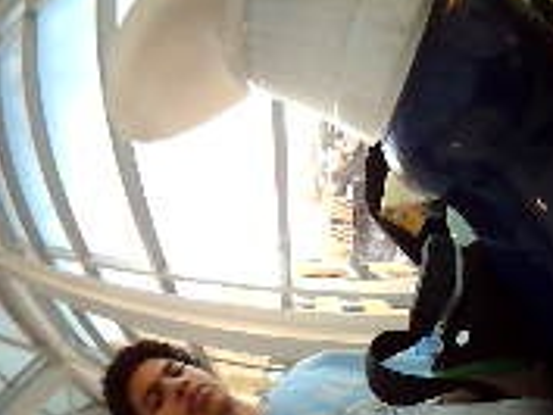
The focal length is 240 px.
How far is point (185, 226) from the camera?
1949 mm

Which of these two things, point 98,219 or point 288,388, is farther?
point 98,219

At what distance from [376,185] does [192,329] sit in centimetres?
153.3

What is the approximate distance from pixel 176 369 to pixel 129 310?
170.7cm

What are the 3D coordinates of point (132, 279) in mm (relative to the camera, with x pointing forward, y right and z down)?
(2287, -1544, 737)

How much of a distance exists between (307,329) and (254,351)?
396 mm

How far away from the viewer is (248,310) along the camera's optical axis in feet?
5.426

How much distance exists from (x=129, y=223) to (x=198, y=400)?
207.8 cm

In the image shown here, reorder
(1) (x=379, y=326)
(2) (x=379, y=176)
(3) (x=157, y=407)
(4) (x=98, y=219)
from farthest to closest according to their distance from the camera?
(4) (x=98, y=219) → (1) (x=379, y=326) → (2) (x=379, y=176) → (3) (x=157, y=407)

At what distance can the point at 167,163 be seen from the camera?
174.6 cm

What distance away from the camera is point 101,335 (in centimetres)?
317.5

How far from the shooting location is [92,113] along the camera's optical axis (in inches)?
64.95

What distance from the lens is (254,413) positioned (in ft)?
1.206

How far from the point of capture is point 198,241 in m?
1.991

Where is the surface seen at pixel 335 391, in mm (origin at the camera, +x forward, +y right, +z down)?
(357, 106, 337)

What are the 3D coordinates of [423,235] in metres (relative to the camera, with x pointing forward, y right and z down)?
(0.691, 0.470, 0.084)

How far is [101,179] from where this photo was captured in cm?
188.3

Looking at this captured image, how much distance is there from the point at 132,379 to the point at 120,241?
215.4cm

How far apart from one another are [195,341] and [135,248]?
1100mm

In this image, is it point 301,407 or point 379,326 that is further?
point 379,326

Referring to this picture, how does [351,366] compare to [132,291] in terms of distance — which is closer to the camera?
[351,366]

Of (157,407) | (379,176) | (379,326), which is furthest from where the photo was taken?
(379,326)

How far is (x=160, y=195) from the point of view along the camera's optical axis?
1861 mm
